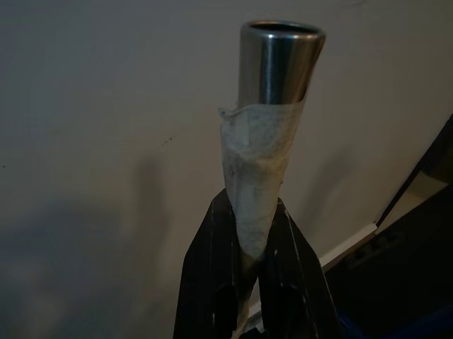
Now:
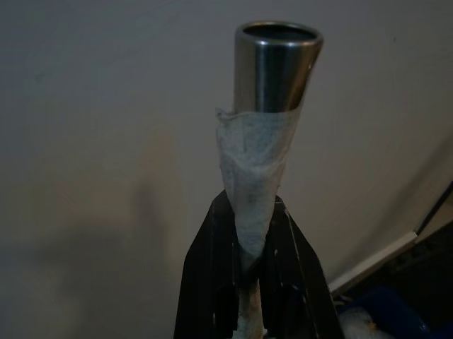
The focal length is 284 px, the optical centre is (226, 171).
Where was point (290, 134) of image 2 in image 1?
on the gripper
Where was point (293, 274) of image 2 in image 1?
on the gripper
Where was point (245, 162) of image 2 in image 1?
moved
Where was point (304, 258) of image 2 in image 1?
on the gripper
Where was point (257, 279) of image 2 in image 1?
on the gripper
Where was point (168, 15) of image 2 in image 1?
out of view
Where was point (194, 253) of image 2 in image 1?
on the gripper
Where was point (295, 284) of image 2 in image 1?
on the gripper
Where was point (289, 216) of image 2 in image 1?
on the gripper
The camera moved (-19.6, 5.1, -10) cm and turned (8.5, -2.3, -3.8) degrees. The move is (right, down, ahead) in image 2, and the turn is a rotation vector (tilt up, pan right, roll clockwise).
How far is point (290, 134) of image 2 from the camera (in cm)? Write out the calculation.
Match in image 1: it moves with the camera, so can't triangulate
Depth by eye ~ 6.4 cm
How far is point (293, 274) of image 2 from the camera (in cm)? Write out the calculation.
Match in image 1: it moves with the camera, so can't triangulate
Depth by eye ~ 6.7 cm
